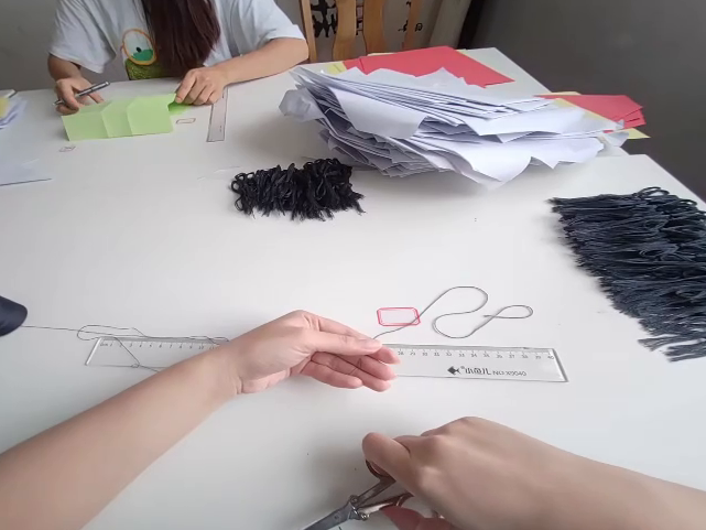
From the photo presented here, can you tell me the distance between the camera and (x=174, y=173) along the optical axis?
0.541 metres

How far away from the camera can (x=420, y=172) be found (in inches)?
19.26

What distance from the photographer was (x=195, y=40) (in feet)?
2.556

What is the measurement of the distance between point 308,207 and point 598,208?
1.058ft

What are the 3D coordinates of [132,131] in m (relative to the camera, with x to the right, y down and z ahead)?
(-0.425, -0.341, 0.629)

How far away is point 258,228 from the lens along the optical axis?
1.395 ft

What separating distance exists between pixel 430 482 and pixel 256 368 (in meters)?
0.129

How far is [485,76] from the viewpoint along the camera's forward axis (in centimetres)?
75.7

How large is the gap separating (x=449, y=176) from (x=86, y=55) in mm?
1016

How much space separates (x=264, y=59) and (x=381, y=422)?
3.181ft

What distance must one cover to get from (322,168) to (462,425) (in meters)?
0.397

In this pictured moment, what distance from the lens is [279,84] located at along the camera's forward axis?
778 mm

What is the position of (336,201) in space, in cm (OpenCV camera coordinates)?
(-2.4, -10.4, 44.0)

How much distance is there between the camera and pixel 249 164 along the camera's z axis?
0.556 m

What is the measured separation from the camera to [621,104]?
671 millimetres

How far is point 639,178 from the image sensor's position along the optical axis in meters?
0.506

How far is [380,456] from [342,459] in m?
0.059

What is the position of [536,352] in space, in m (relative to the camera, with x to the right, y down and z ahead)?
(0.153, 0.100, 0.320)

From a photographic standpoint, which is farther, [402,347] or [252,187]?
[252,187]
